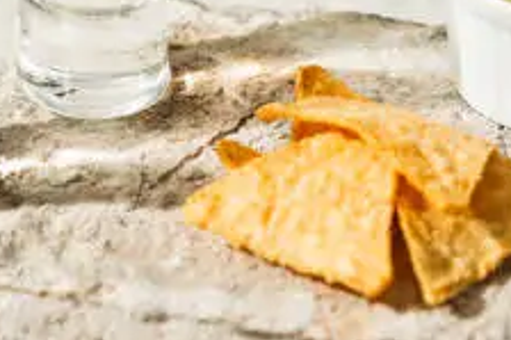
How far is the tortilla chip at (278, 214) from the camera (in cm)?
67.6
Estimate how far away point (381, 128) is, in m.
0.686
